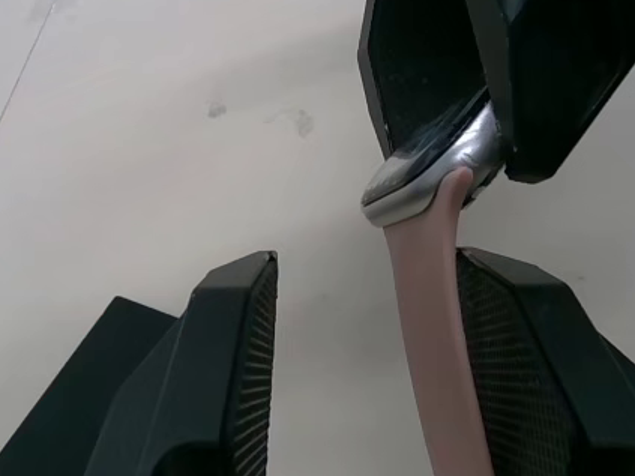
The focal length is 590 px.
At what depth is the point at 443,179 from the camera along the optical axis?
0.240ft

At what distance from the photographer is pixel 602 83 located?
2.83 inches

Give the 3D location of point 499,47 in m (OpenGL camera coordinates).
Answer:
(0.021, 0.022, -0.067)

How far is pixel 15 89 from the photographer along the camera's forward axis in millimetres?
392

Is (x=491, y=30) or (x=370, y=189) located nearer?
(x=491, y=30)

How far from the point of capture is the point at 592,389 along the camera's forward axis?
0.061 m

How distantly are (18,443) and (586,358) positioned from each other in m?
0.189

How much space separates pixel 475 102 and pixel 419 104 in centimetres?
3.5

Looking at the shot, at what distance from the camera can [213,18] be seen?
358mm

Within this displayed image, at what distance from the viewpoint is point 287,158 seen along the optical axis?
24.8 cm

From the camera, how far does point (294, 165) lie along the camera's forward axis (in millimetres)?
243

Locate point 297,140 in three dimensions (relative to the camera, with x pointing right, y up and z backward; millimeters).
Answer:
(-8, 42, -254)

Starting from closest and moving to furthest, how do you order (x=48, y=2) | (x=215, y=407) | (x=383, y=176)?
(x=215, y=407) < (x=383, y=176) < (x=48, y=2)

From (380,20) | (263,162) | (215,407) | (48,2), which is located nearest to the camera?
(215,407)

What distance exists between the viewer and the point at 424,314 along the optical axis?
0.077 metres

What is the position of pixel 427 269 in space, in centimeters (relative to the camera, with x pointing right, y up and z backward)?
(1.4, -0.4, -7.6)

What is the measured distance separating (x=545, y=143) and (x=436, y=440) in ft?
0.132

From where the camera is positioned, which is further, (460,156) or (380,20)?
(380,20)

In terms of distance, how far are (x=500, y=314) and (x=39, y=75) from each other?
0.397m

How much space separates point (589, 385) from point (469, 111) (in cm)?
3.7

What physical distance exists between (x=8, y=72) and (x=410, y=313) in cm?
42.6

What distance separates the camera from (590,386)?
0.061m

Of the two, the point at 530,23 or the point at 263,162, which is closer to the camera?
the point at 530,23
